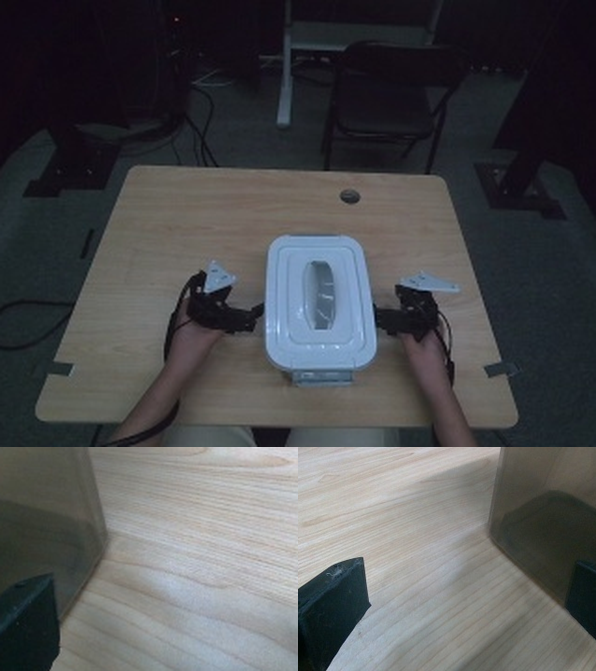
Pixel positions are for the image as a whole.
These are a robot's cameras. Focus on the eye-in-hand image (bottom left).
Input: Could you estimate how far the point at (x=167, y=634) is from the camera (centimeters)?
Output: 13.7
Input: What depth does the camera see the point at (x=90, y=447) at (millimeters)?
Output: 238
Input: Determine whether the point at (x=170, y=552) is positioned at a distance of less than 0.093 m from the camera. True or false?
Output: False.
